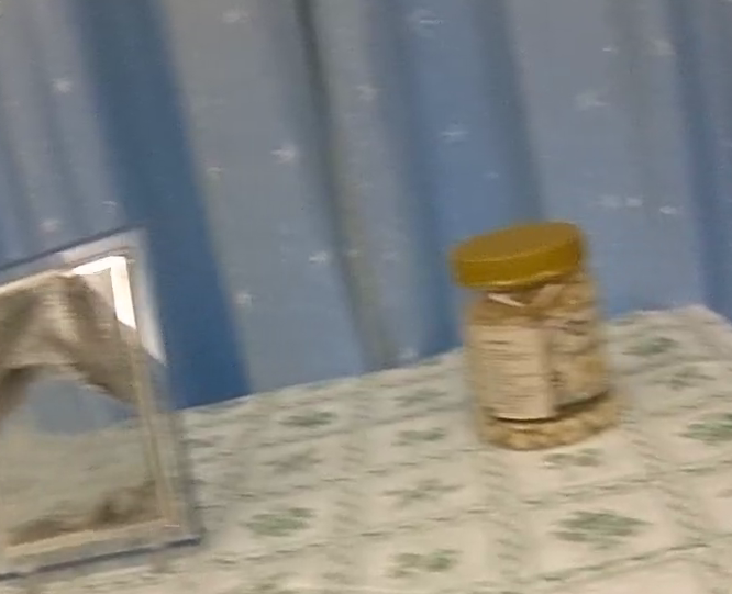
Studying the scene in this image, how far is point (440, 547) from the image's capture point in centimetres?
45.7

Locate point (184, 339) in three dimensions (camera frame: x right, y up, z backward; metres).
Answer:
(-0.192, -0.040, -0.861)

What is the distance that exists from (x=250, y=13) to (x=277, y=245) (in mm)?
222

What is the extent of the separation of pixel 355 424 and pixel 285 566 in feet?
0.674

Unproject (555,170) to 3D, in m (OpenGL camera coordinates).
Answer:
(0.179, 0.128, -0.786)

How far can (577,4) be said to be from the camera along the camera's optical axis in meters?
0.729

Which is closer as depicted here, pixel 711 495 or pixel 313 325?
pixel 711 495

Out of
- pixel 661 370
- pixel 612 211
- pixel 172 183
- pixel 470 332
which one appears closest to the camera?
pixel 470 332

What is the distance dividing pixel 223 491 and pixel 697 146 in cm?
54.7

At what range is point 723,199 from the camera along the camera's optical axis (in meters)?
0.815

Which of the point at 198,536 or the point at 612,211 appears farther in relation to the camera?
the point at 612,211

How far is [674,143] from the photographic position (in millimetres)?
740

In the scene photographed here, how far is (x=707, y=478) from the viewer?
45.3 cm

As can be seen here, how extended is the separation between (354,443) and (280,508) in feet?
0.323

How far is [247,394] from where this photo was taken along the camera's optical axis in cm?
82.8

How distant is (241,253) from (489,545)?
428mm

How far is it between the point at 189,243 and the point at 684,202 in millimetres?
496

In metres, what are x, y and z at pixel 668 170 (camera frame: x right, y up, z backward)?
(0.283, 0.131, -0.750)

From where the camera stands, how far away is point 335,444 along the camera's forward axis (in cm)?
64.2

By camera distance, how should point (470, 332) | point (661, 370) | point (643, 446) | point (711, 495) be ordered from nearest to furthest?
1. point (711, 495)
2. point (643, 446)
3. point (470, 332)
4. point (661, 370)

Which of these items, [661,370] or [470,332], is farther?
[661,370]

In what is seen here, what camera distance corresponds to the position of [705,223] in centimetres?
78.2

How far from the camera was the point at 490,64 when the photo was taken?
0.794 metres
